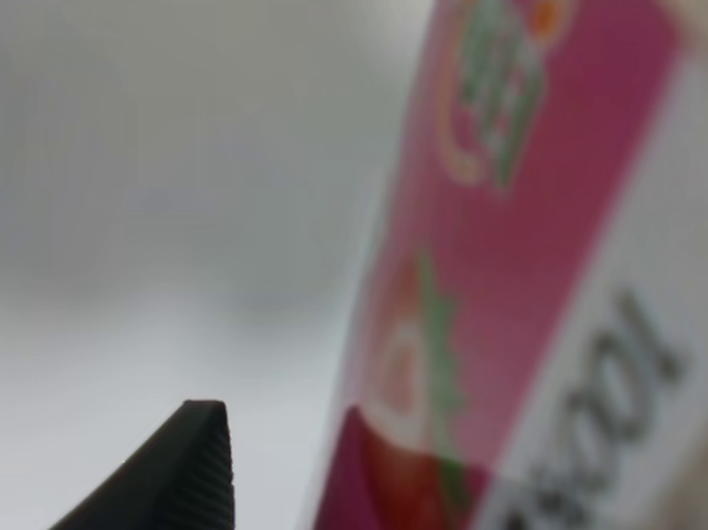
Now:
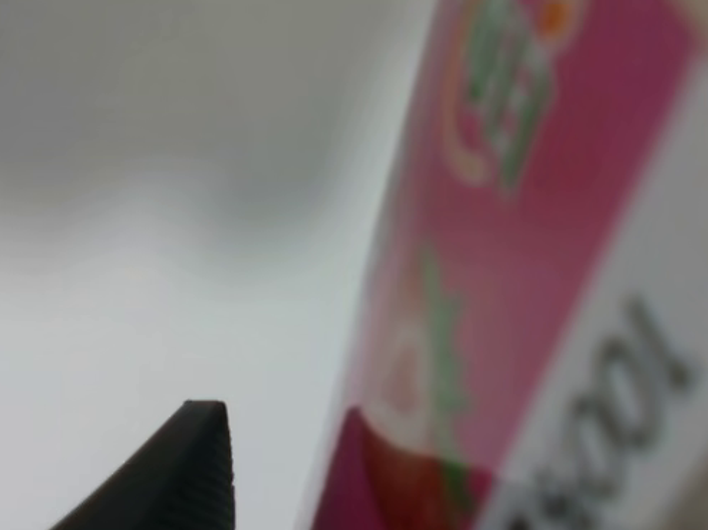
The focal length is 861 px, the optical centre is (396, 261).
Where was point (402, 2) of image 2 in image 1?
[357, 83]
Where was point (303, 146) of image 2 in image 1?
[278, 223]
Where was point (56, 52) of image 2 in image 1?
[32, 158]
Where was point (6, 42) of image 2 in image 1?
out of view
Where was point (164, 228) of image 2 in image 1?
[150, 310]
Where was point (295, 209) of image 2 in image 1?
[279, 282]
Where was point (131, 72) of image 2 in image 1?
[103, 169]
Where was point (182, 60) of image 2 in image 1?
[151, 155]
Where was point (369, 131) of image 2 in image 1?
[342, 203]
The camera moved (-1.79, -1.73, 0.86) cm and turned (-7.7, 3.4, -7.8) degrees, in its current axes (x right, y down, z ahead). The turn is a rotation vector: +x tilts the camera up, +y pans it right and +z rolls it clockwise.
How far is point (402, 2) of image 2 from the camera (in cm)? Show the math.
Same point in image 1: (357, 83)
Lens distortion: small
Without the rotation = (357, 83) rotated by (7.7, -3.4, 7.8) degrees = (337, -50)
Disparity in x = 337 − 402 = -65 px
Pixels from centre = 337 − 396 = -59 px
Depth = (focal length × move right − pixels from centre × move ahead) ÷ disparity = (861 × (-1.79) − (-59) × 0.86) ÷ (-65) = (-1541.19 − (-50.74)) ÷ (-65) = -1490.45 ÷ (-65) = 22.9 cm
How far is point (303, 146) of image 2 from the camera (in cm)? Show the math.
Same point in image 1: (278, 223)
Lens distortion: small
Without the rotation = (278, 223) rotated by (7.7, -3.4, 7.8) degrees = (238, 85)
Disparity in x = 238 − 303 = -65 px
Pixels from centre = 238 − 396 = -158 px
Depth = (focal length × move right − pixels from centre × move ahead) ÷ disparity = (861 × (-1.79) − (-158) × 0.86) ÷ (-65) = (-1541.19 − (-135.88)) ÷ (-65) = -1405.31 ÷ (-65) = 21.6 cm
